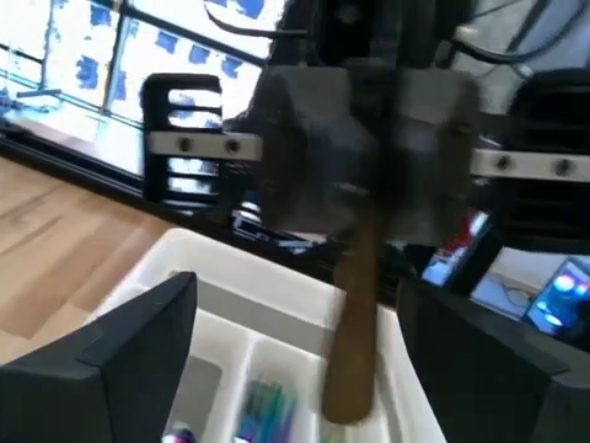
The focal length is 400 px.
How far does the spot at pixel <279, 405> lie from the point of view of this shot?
0.326 m

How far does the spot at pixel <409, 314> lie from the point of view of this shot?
0.101 m

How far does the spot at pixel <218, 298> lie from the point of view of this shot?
0.444 m

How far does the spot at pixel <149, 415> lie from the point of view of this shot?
0.073 m

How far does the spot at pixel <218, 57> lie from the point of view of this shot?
2.963 m

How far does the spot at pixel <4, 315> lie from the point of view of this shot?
0.309 m

